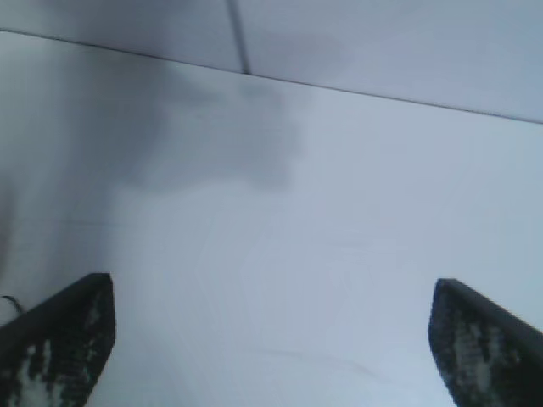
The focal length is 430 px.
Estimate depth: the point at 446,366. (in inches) 4.4 inches
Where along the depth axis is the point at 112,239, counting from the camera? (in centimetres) 30.3 centimetres
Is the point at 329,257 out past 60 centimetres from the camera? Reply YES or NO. NO
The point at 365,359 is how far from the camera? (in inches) 11.6 inches
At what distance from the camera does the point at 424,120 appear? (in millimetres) 342 millimetres
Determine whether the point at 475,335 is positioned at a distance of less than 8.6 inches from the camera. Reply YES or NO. YES
